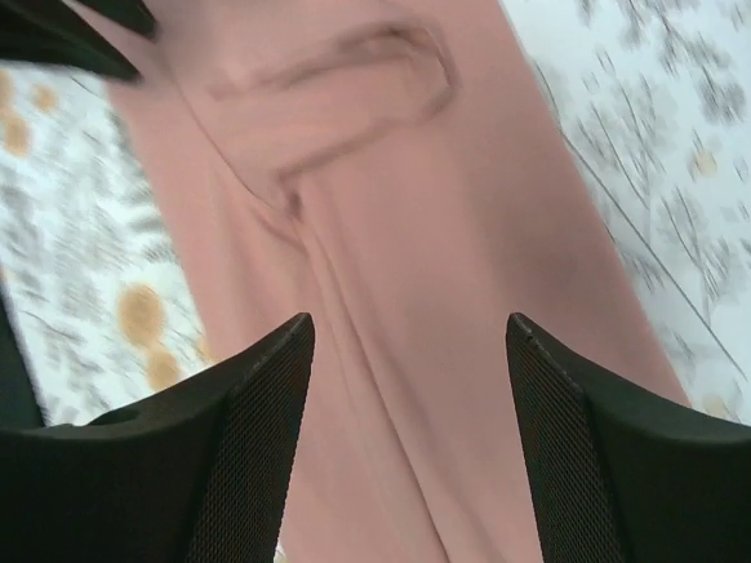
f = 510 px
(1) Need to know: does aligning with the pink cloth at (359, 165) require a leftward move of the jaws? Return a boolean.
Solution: true
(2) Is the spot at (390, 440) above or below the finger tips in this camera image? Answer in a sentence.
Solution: In the camera image, the spot at (390, 440) is below the finger tips.
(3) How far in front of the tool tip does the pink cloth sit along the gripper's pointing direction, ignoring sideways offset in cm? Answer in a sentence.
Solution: For the fingertips to be even with the pink cloth, the arm must advance 13.3 cm.
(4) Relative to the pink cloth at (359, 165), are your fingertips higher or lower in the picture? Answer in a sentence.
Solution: In the picture, the fingertips appear lower than the pink cloth at (359, 165).
